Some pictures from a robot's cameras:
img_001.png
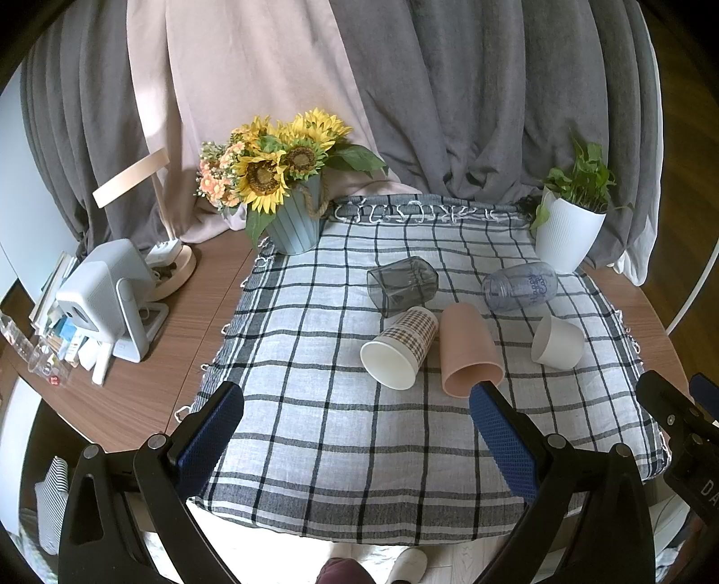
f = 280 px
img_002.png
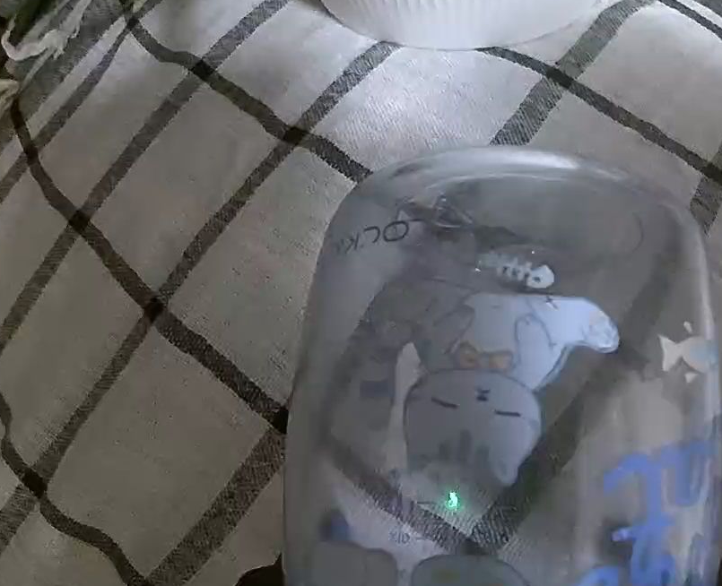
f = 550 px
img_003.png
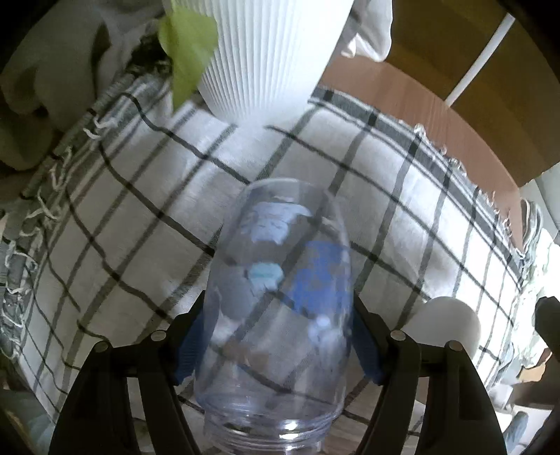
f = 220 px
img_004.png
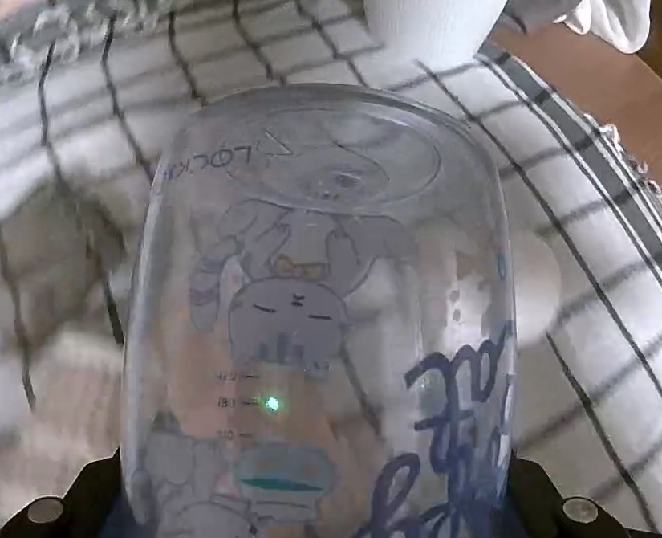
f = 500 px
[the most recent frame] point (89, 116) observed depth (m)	0.341
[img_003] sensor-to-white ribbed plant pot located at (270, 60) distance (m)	0.103
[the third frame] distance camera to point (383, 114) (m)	0.188
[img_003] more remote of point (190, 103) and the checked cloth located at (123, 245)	point (190, 103)
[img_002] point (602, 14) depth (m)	0.154
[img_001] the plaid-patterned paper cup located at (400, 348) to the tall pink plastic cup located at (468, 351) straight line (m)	0.075
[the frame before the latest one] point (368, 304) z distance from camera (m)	0.148
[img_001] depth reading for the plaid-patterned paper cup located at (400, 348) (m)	0.291
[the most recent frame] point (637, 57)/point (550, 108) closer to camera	point (550, 108)
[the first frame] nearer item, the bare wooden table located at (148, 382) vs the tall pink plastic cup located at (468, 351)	tall pink plastic cup
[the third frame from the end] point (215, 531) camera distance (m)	0.124
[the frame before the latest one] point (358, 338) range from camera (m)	0.083
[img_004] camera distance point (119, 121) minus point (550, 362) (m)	0.068
